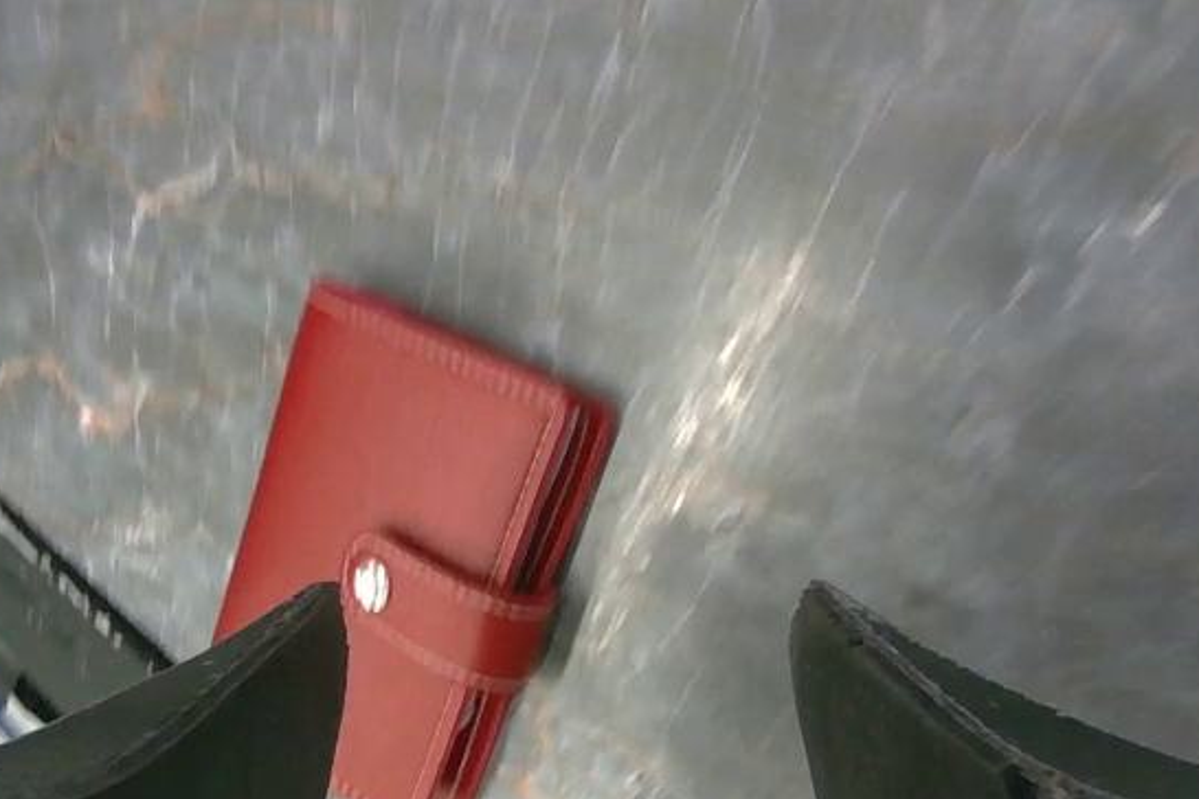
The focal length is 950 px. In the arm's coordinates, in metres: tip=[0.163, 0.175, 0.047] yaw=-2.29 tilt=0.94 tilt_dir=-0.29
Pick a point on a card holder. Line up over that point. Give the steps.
Card holder: pixel (435, 446)
Going straight down, the gripper lands at: (678, 566)
Offset right in the image ≈ -0.047 m
Offset up in the image ≈ 0.024 m
Image right, in the arm's axes = (cos(yaw), sin(yaw)) = (cos(-2.29), sin(-2.29)) = (-0.659, -0.752)
Image up, in the arm's axes = (-sin(yaw), cos(yaw)) = (0.752, -0.659)
Move = offset right × image right + offset up × image up = -0.047 × (-0.659, -0.752) + 0.024 × (0.752, -0.659) = (0.049, 0.020) m
Goal = tip + move = (0.163, 0.175) + (0.049, 0.020) = (0.212, 0.195) m
Distance to move = √(0.049² + 0.020²) = 0.053 m
Lined up already (within 0.02 m)? 0.053 ≥ 0.02, so no
